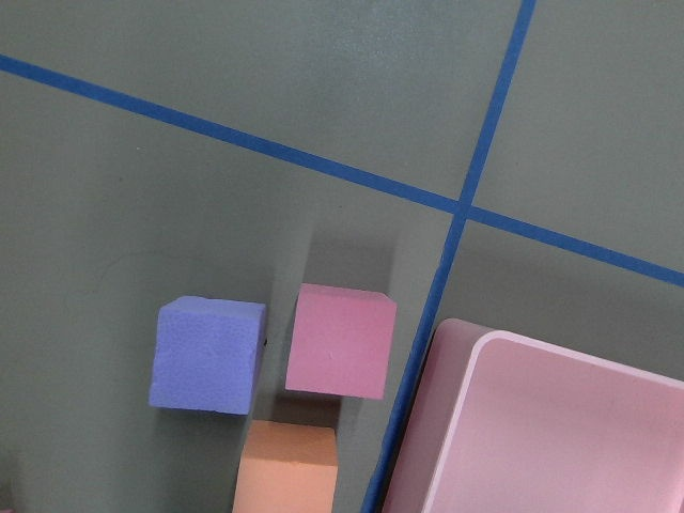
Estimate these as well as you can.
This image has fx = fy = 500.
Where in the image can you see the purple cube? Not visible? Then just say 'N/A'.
(208, 352)
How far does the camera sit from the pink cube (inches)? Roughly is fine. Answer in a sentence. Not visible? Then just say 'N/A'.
In camera coordinates, the pink cube has a depth of 12 inches.
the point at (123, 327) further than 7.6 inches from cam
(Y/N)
Y.
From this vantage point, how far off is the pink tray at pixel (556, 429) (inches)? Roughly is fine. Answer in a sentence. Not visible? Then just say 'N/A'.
The depth of the pink tray at pixel (556, 429) is 14 inches.
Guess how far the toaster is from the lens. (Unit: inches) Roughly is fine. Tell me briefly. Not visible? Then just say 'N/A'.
N/A
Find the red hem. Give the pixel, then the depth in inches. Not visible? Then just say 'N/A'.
N/A
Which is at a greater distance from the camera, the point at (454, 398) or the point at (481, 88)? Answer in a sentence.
Of the pair the point at (454, 398) and the point at (481, 88), the one farther out is the point at (481, 88).
